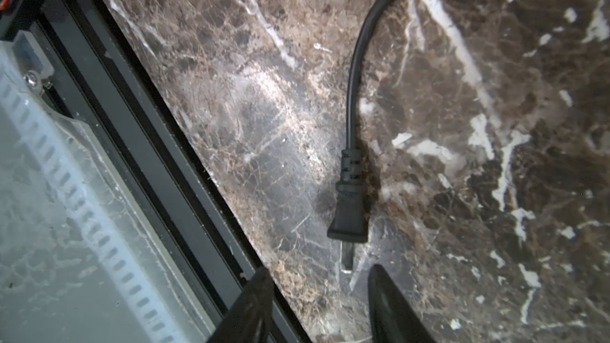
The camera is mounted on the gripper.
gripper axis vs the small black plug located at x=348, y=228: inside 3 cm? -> Yes
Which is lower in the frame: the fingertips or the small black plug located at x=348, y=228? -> The fingertips
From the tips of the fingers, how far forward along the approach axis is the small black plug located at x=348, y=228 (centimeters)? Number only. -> 2.3
